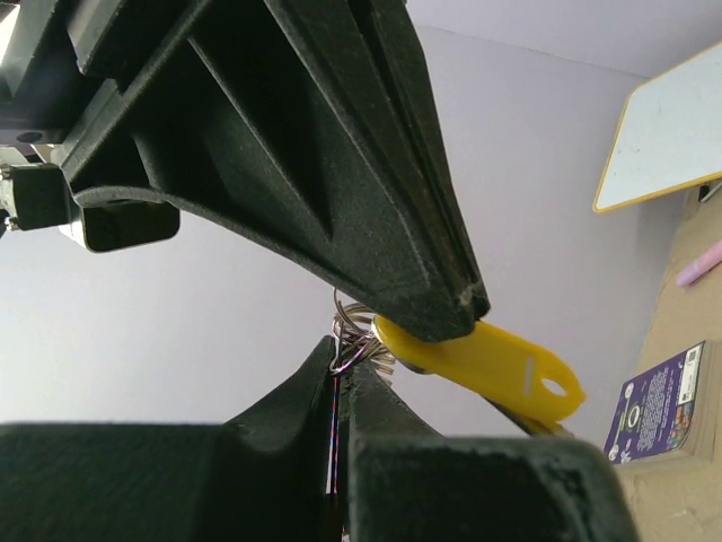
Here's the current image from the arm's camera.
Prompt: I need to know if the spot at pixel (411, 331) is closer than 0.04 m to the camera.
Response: nope

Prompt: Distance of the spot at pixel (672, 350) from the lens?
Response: The depth is 0.58 m.

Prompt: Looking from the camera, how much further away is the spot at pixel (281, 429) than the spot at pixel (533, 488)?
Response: The spot at pixel (281, 429) is 0.04 m farther back.

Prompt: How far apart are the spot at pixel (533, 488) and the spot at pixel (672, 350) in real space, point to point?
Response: About 0.69 m, straight-line.

